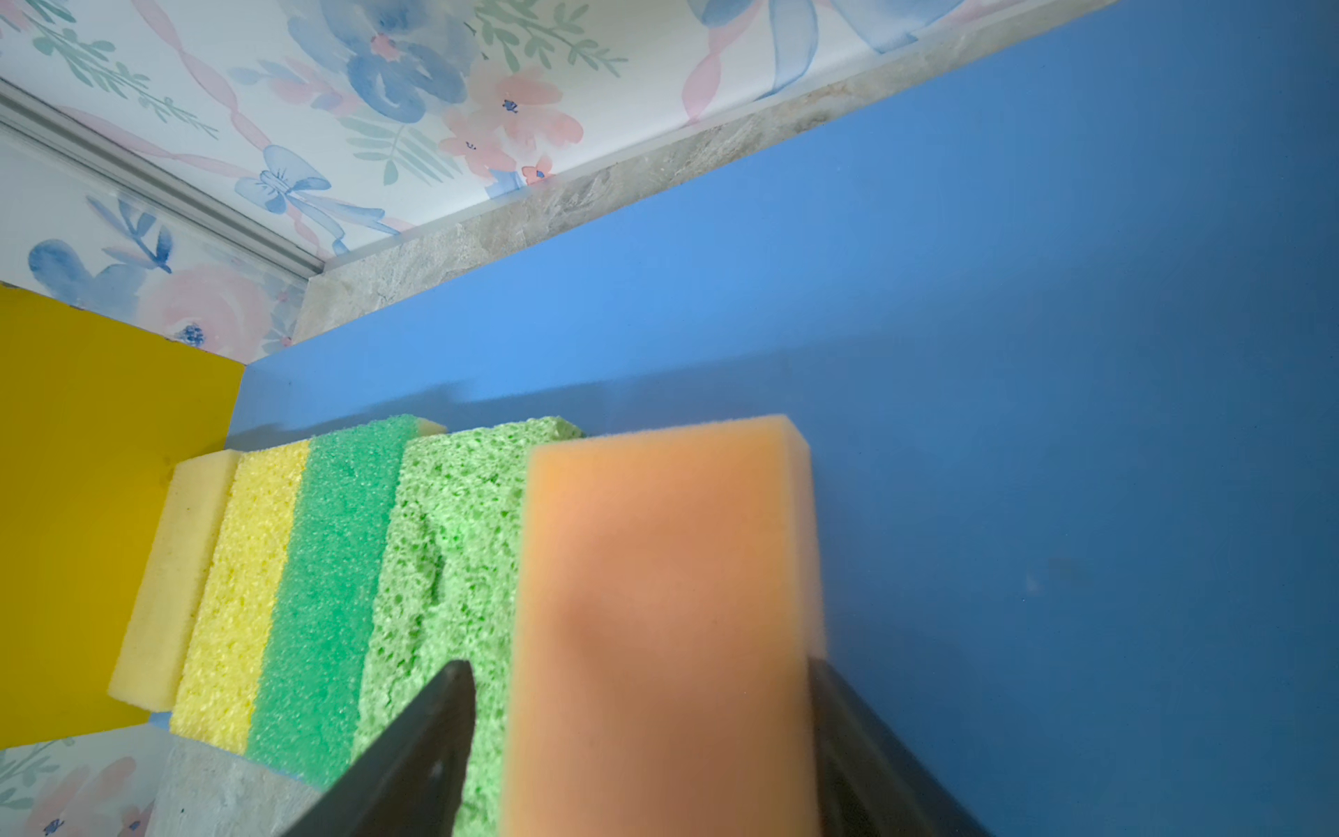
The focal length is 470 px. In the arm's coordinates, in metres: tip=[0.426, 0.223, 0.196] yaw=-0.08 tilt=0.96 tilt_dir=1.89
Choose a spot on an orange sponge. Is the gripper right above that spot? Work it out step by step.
Orange sponge: at (667, 616)
Going straight down, the gripper lands at: (636, 684)
Gap right in the image ≈ 0.007 m
Gap up in the image ≈ 0.013 m
Image right, in the arm's axes = (cos(yaw), sin(yaw)) = (cos(-0.08), sin(-0.08)) = (0.997, -0.080)
Image up, in the arm's axes = (-sin(yaw), cos(yaw)) = (0.080, 0.997)
Move = gap right × image right + gap up × image up = 0.007 × (0.997, -0.080) + 0.013 × (0.080, 0.997) = (0.008, 0.012) m
New position = tip + move = (0.426, 0.223) + (0.008, 0.012) = (0.434, 0.235) m
Length of the move = √(0.008² + 0.012²) = 0.014 m
Lined up (within 0.02 m)? 0.014 < 0.02, so yes
